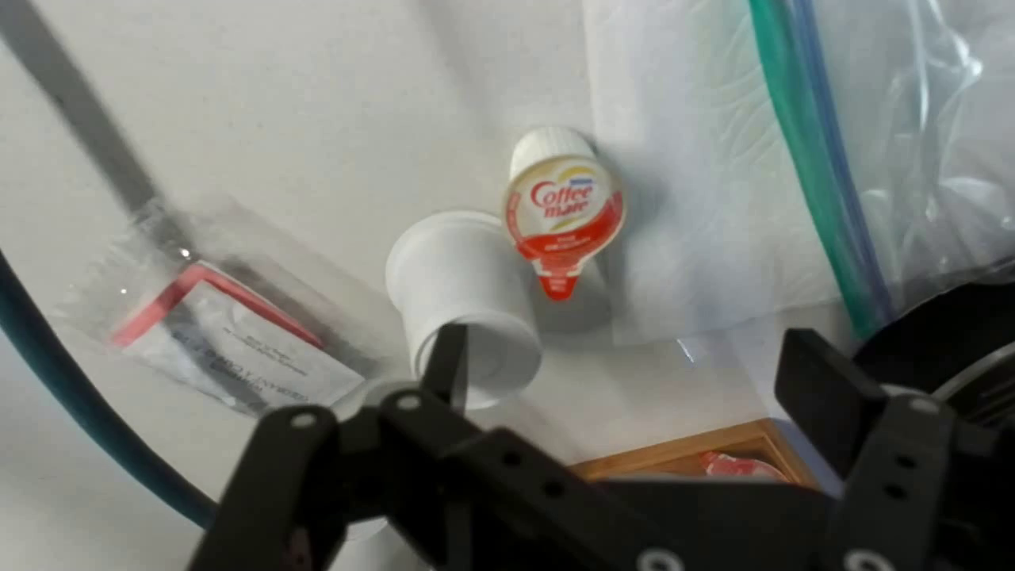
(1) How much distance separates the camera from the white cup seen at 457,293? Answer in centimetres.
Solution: 15.8 centimetres.
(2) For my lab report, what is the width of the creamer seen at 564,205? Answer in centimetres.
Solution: 3.3 centimetres.
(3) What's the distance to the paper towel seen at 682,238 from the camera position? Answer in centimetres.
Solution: 20.4 centimetres.
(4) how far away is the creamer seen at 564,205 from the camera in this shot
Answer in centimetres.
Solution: 15.8 centimetres.
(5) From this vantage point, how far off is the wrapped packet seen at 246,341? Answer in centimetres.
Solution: 18.8 centimetres.
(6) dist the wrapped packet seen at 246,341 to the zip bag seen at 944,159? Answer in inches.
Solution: 9.8 inches.
